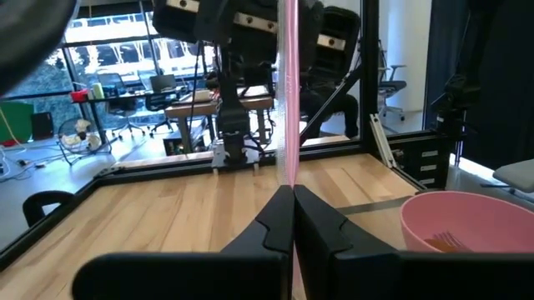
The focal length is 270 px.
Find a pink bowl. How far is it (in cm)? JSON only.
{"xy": [490, 224], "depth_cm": 34.0}
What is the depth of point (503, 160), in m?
2.166
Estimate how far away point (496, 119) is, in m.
2.134
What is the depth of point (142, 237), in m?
0.478
